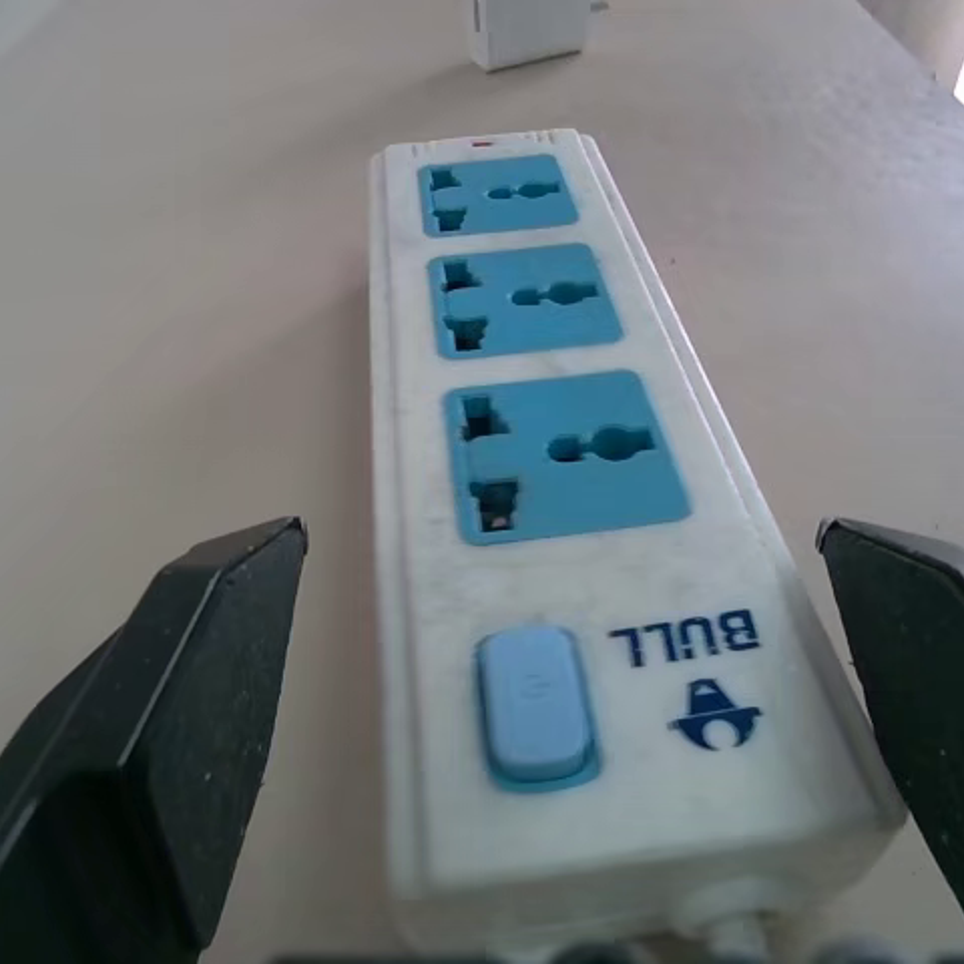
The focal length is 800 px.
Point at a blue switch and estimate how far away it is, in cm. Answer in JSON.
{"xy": [537, 721], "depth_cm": 8.4}
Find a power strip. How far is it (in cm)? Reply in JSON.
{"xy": [631, 744], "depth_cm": 8.5}
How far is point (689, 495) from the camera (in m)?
0.108
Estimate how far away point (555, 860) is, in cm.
7.8
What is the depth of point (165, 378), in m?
0.192
